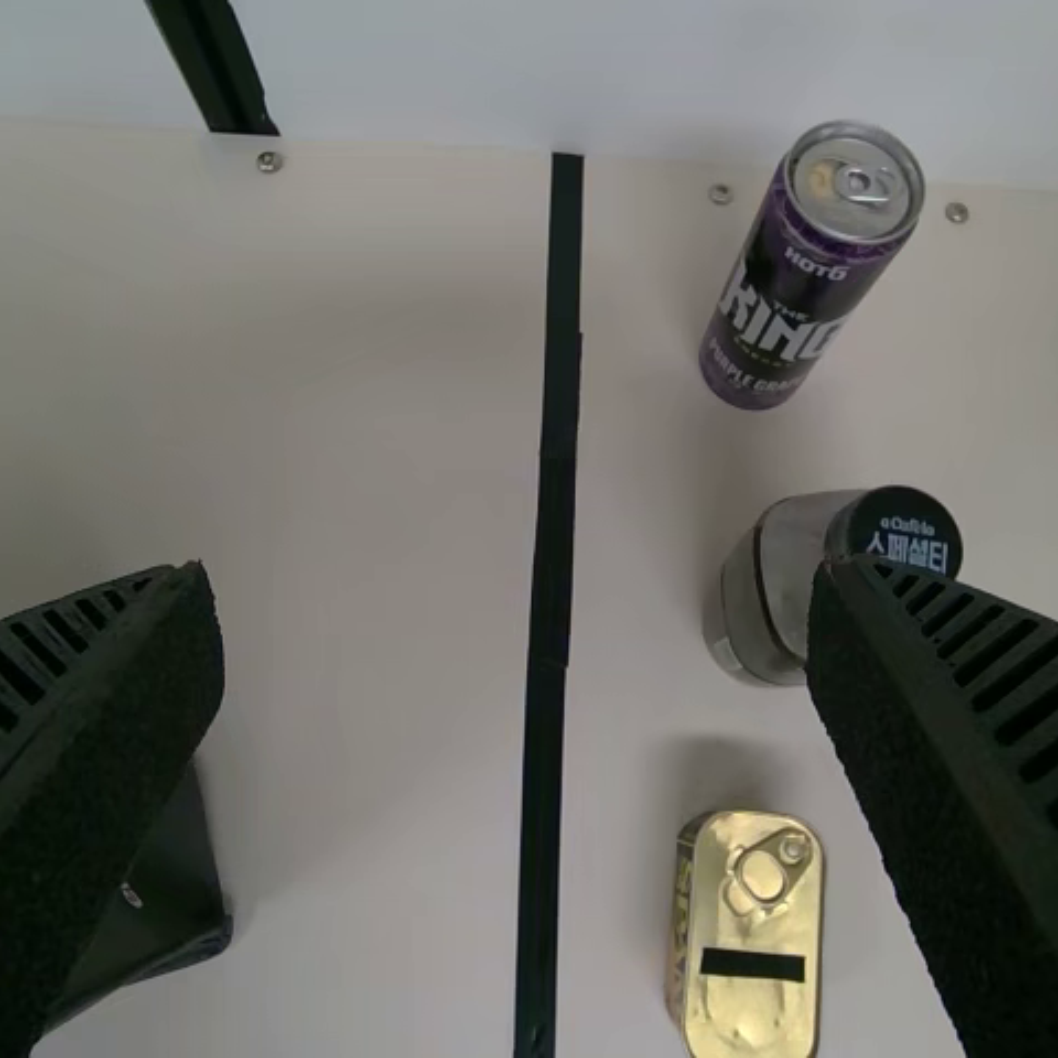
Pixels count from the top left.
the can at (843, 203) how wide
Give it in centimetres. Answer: 5.3 cm.
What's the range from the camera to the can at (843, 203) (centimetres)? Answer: 32.2 cm.
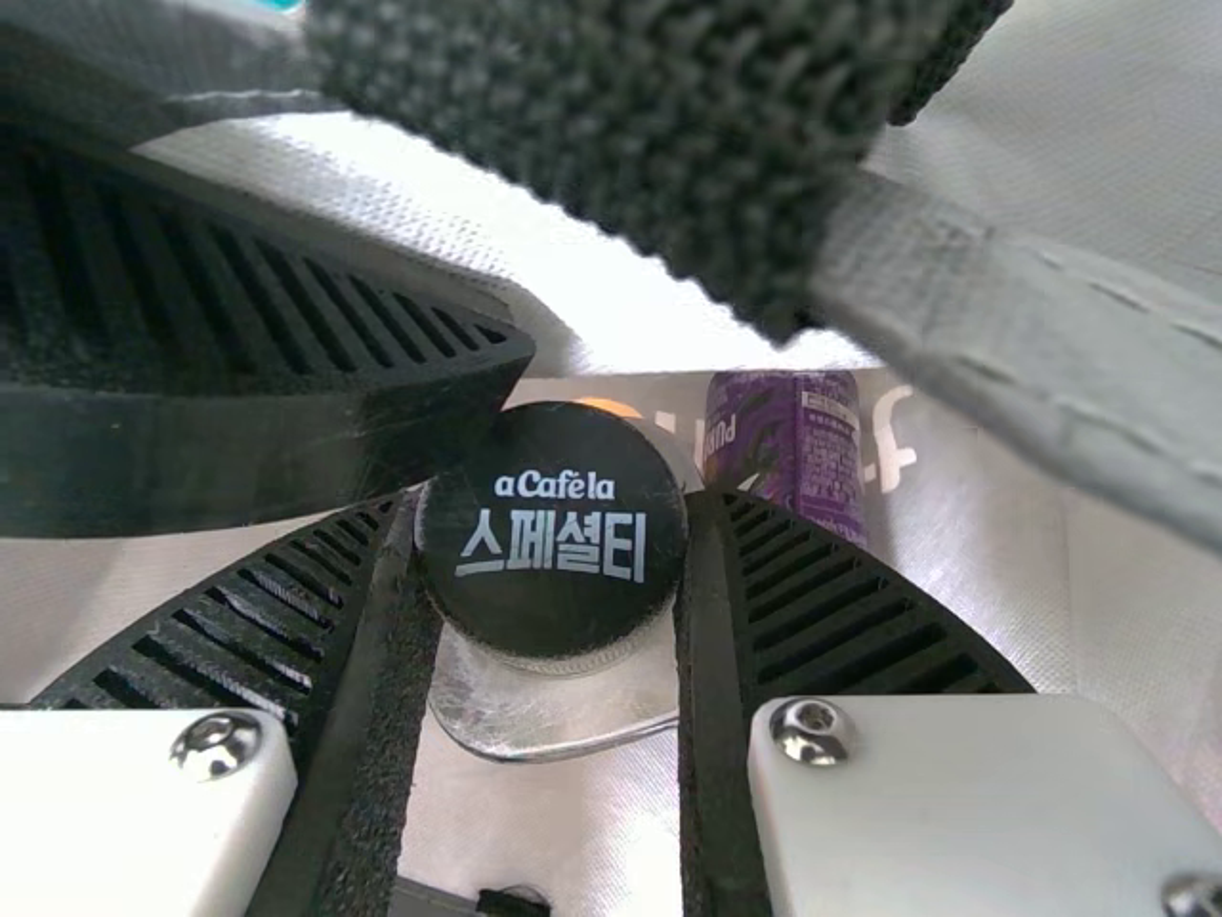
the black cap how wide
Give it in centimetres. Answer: 3.7 cm.
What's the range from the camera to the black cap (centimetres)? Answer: 10.3 cm.
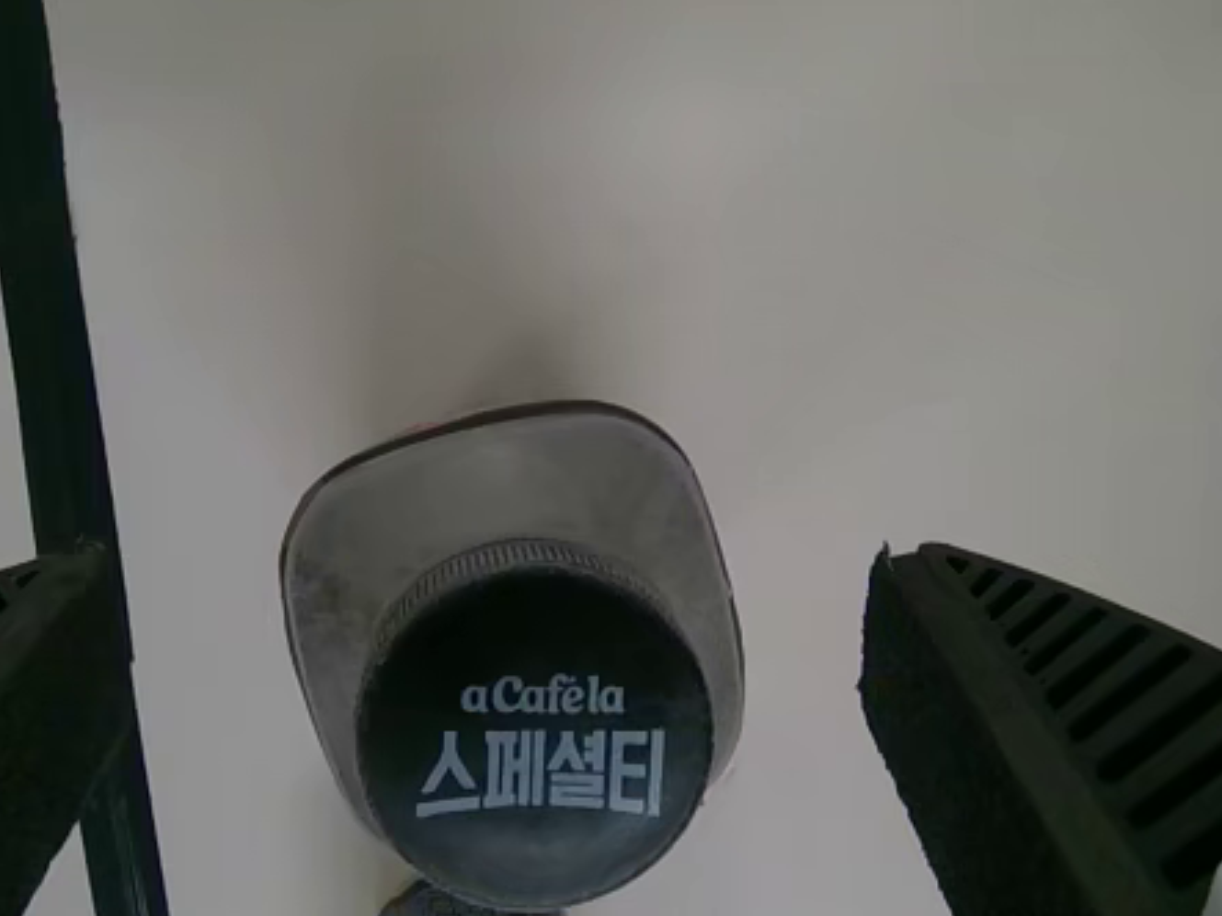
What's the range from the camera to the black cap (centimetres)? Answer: 11.6 cm.
